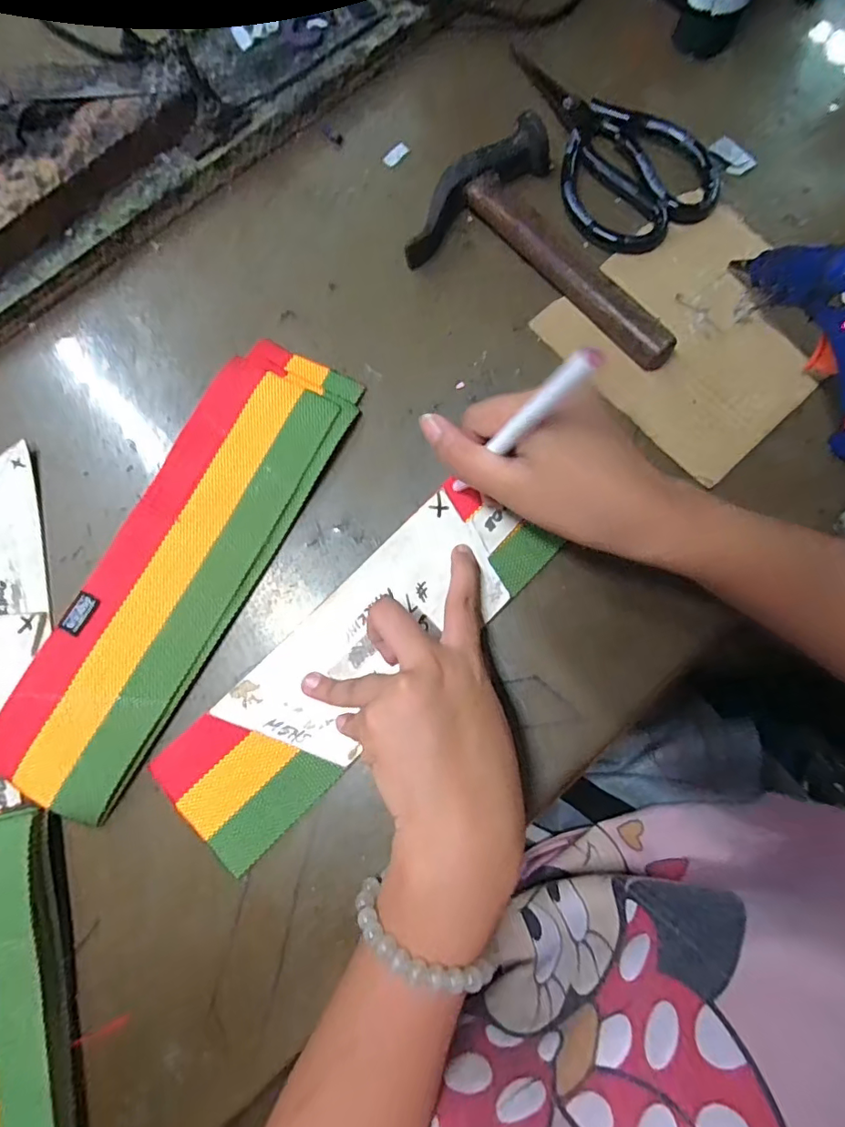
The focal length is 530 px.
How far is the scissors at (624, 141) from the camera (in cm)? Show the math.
Edge pixels: (521, 70), (715, 162)
Physical size parallel to the image plane ≈ 14.9 cm
Size in the image = √((715 − 521)² + (162 − 70)²) = 215 px
Depth = focal length × physical size / size in the image = 530 × 14.9 / 215 = 36.7 cm
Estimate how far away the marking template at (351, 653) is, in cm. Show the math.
Edge pixels: (280, 742), (513, 517)
Physical size parallel to the image plane ≈ 18.9 cm
Size in the image = √((513 − 280)² + (742 − 517)²) = 324 px
Depth = focal length × physical size / size in the image = 530 × 18.9 / 324 = 30.9 cm
